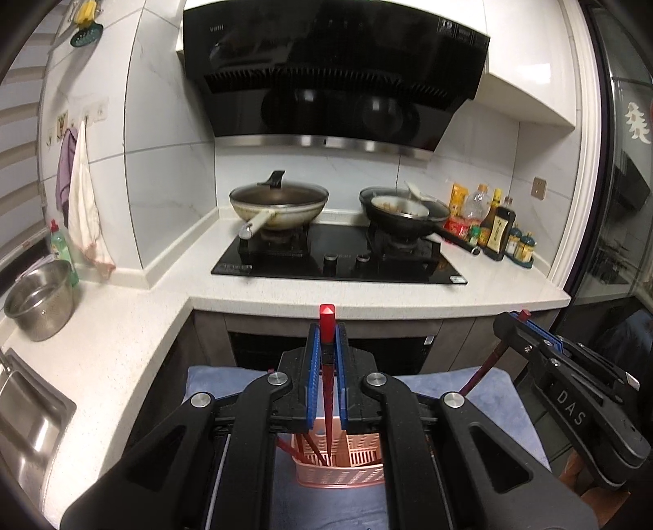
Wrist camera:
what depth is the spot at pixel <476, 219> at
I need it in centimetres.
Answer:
Somewhere near 100 cm.
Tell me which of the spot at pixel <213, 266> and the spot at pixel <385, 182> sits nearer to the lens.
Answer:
The spot at pixel <213, 266>, I think.
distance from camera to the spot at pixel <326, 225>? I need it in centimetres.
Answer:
Its depth is about 105 cm.
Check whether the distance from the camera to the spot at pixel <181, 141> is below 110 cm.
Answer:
Yes.
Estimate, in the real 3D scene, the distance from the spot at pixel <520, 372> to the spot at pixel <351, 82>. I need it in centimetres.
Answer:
I'd say 144 cm.
